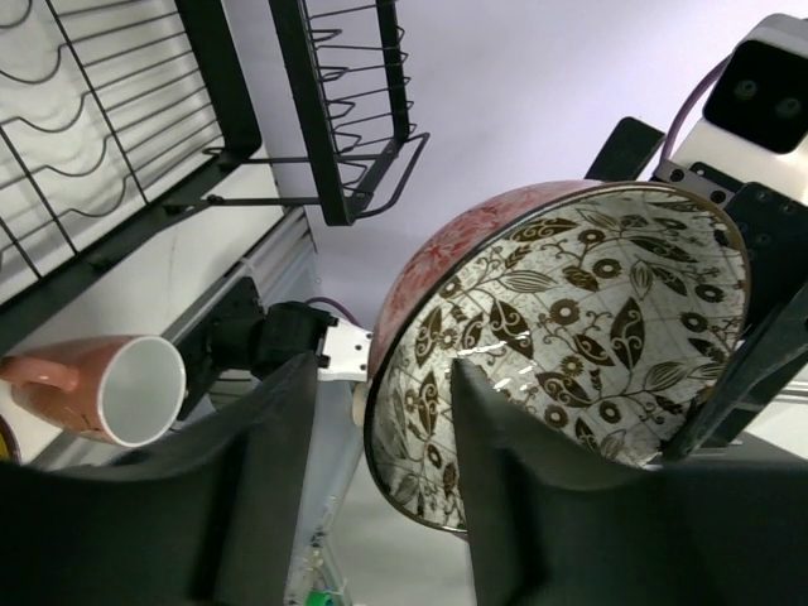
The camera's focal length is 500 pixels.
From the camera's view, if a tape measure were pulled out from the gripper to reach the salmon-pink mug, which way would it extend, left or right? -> Left
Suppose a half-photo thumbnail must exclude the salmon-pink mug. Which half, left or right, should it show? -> Right
